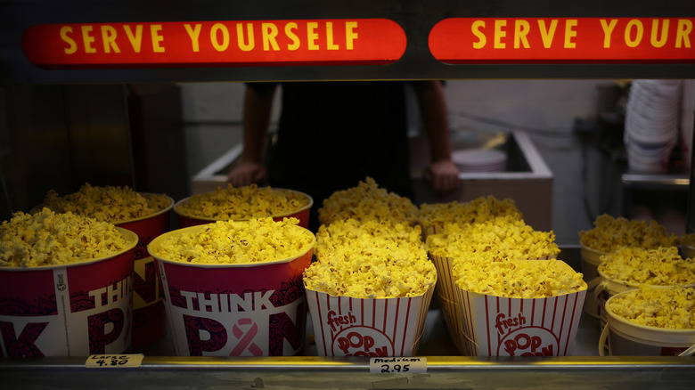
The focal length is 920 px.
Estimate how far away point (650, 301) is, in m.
1.204
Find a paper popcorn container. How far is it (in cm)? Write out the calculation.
Pixel: (233, 304)
Edges: (164, 293), (305, 316)
Size in the image = sqrt((305 - 164)^2 + (316 - 293)^2) = 143 px
Physical size: about 18.6 cm
Depth = focal length * physical size / size in the image = 920 * 18.6 / 143 = 119.7 cm
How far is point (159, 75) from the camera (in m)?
1.238
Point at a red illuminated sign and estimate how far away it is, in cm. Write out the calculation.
Pixel: (215, 43)
Edges: (22, 45), (404, 40)
Size in the image = sqrt((404 - 22)^2 + (45 - 40)^2) = 382 px
Physical size: about 50.3 cm
Depth = focal length * physical size / size in the image = 920 * 50.3 / 382 = 121.1 cm
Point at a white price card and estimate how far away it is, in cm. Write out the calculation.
Pixel: (114, 361)
Edges: (85, 363), (143, 357)
Size in the image = sqrt((143 - 85)^2 + (363 - 357)^2) = 58 px
Physical size: about 7.5 cm
Depth = focal length * physical size / size in the image = 920 * 7.5 / 58 = 119.0 cm
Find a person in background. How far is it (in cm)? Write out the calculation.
Pixel: (342, 137)
Edges: (244, 139), (447, 135)
Size in the image = sqrt((447 - 244)^2 + (139 - 135)^2) = 203 px
Physical size: about 49.1 cm
Depth = focal length * physical size / size in the image = 920 * 49.1 / 203 = 222.5 cm
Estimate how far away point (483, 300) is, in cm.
117.0
